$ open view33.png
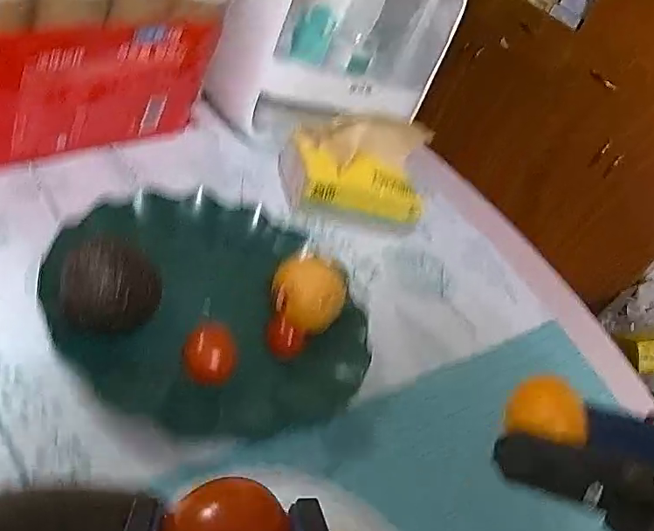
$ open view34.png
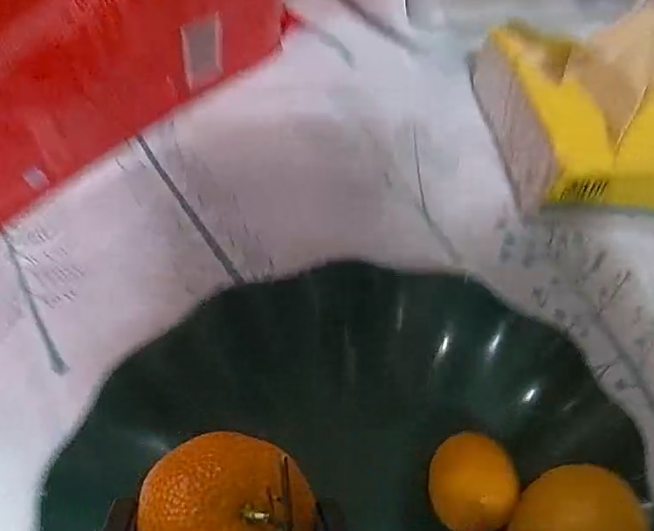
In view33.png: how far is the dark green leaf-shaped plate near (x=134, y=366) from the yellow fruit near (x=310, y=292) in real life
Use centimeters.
13.4
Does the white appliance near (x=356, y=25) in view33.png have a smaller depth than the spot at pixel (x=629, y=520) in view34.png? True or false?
False
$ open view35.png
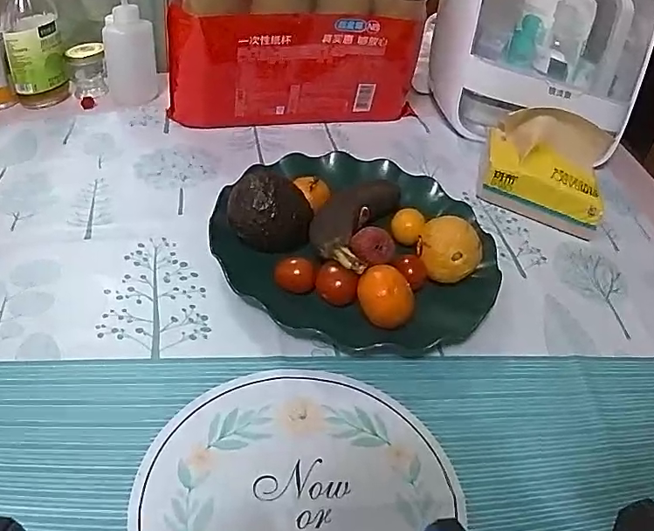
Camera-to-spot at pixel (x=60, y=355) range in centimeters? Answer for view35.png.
33.6
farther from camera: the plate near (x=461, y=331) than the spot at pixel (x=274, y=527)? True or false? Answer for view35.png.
True
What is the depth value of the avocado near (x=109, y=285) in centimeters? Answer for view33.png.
29.9
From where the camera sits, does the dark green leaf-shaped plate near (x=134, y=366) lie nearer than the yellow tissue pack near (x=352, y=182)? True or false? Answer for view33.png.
True
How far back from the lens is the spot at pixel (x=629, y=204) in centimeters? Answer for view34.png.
23.9
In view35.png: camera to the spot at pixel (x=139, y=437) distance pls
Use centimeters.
30.2
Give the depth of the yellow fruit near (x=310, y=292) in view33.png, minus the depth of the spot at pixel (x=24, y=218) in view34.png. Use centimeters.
14.6
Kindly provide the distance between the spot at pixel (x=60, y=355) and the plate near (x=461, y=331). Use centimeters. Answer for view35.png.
28.6
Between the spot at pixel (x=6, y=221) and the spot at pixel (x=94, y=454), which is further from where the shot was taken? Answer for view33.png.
spot at pixel (x=6, y=221)
